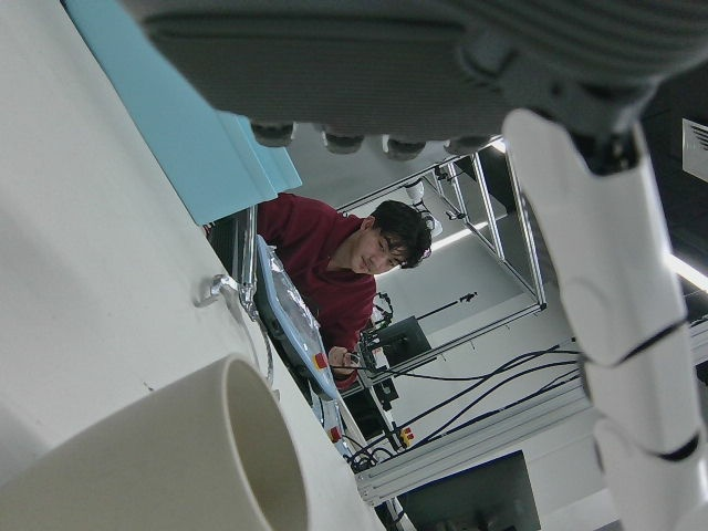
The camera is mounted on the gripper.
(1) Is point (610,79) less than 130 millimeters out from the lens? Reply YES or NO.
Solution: YES
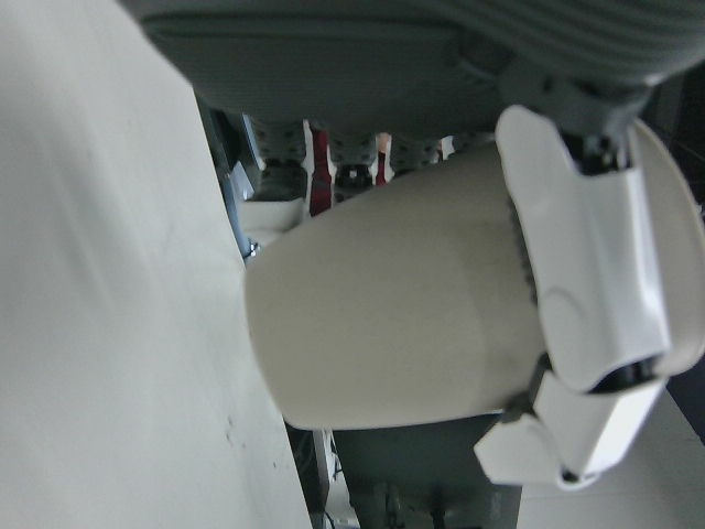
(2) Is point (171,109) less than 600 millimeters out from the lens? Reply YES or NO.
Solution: YES
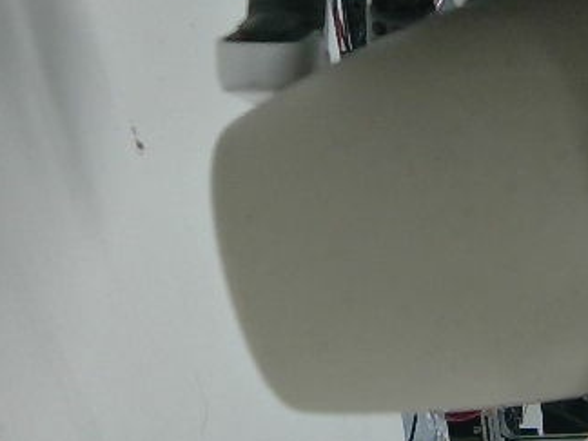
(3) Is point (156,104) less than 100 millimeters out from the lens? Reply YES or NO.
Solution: NO
